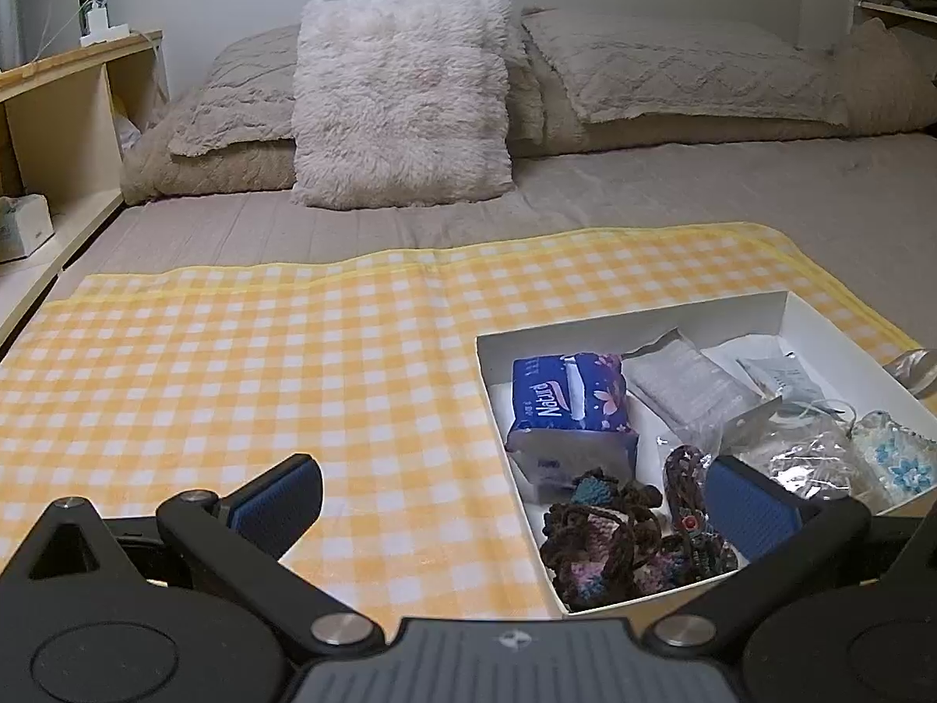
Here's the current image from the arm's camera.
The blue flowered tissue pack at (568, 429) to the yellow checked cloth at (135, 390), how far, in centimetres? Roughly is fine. Looks like 40 centimetres.
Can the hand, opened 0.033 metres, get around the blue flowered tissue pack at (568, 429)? no
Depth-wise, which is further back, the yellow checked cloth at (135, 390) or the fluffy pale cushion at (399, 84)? The more distant is the fluffy pale cushion.
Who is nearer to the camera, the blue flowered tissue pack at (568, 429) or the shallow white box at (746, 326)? The nearer one is the blue flowered tissue pack.
